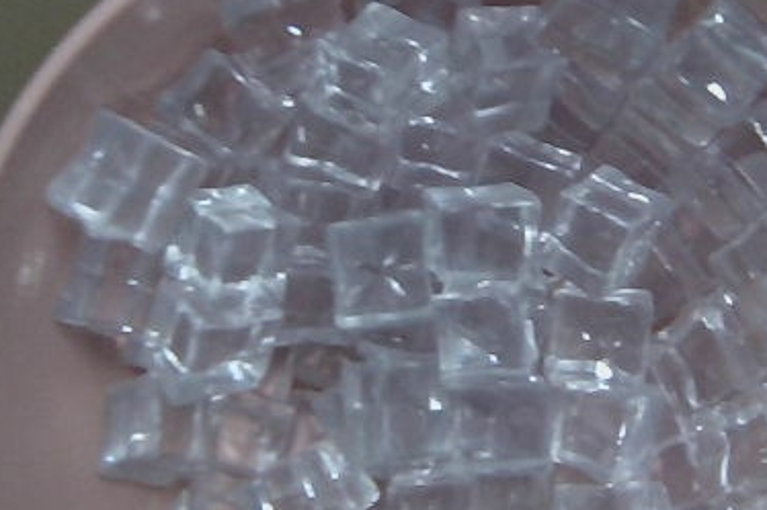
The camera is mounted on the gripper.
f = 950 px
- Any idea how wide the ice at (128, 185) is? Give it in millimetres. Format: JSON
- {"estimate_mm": 26}
